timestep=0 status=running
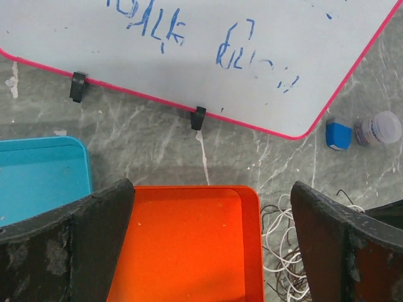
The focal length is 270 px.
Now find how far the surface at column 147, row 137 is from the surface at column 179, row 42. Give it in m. 0.133 m.
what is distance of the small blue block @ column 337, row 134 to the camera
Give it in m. 0.462 m.
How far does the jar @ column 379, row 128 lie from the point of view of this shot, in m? 0.456 m.
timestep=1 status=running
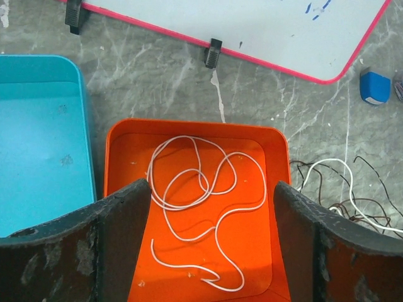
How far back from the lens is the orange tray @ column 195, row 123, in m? 0.267 m.
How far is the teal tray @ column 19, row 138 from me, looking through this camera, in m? 0.279 m.
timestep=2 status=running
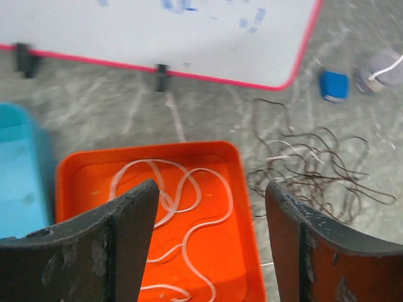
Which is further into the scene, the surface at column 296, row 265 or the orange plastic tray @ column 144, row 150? The orange plastic tray @ column 144, row 150.
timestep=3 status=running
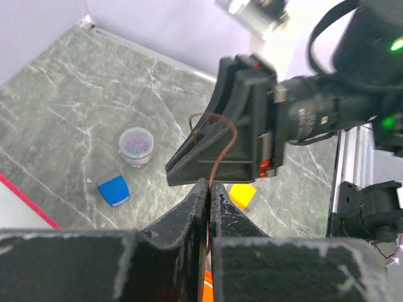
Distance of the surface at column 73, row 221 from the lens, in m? 0.458 m.
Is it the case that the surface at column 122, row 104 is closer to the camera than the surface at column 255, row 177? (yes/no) No.
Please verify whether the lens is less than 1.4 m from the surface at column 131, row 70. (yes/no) Yes.
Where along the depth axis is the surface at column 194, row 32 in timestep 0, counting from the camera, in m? 0.308 m.
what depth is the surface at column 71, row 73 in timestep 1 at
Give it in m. 0.278 m.
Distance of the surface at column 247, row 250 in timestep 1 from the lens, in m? 0.310 m.
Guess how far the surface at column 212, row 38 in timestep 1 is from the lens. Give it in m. 0.314 m.
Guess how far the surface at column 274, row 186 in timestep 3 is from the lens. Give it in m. 0.550 m.
